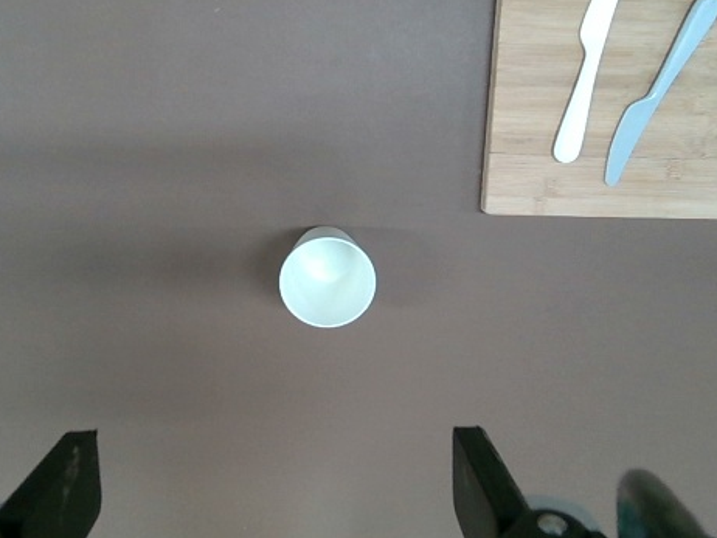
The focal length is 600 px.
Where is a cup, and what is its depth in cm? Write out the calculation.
Location: (328, 282)
Endpoints: (294, 313), (359, 248)
Apparent size = √((359 - 294)² + (313 - 248)²) = 92 px
Real size ≈ 8.3 cm
Distance = focal length · real size / apparent size = 600 · 8.3 / 92 = 54.1 cm
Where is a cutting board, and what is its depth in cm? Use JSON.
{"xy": [700, 163], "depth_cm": 53.6}
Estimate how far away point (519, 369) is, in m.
0.588
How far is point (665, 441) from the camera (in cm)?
60.7
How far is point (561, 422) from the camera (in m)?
0.601
